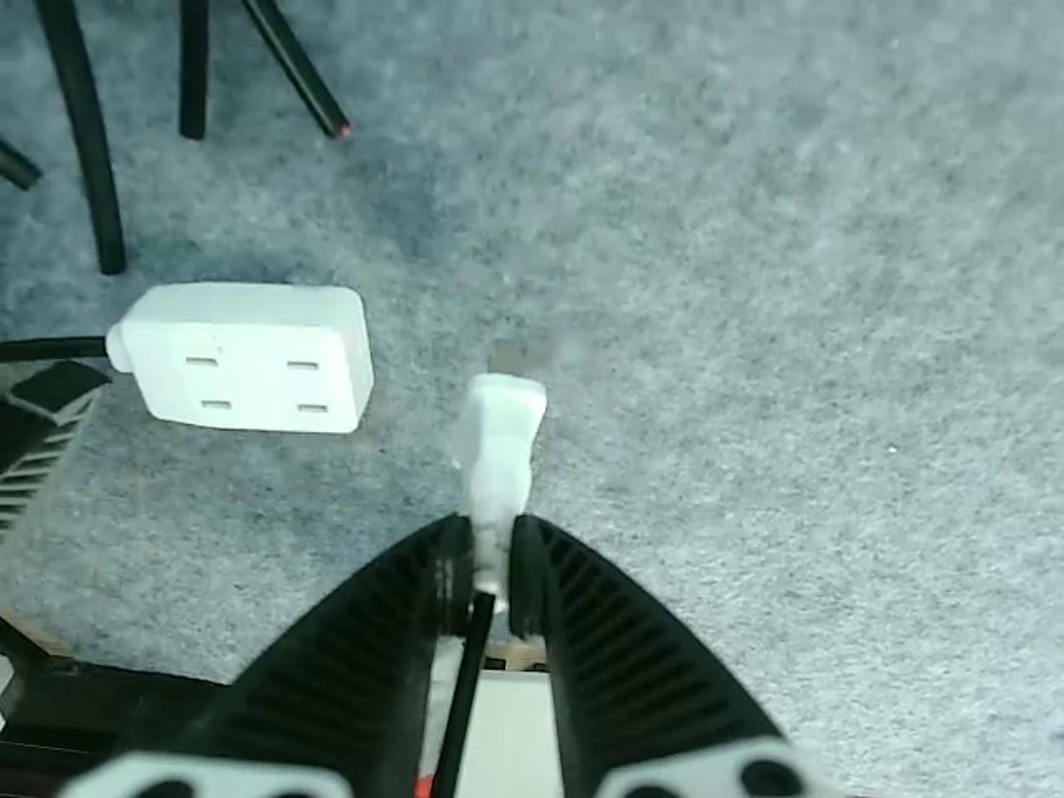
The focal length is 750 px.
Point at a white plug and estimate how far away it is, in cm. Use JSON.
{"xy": [230, 356], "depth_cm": 15.9}
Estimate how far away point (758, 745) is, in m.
0.078
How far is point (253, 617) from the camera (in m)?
0.242
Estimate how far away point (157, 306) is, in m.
0.160
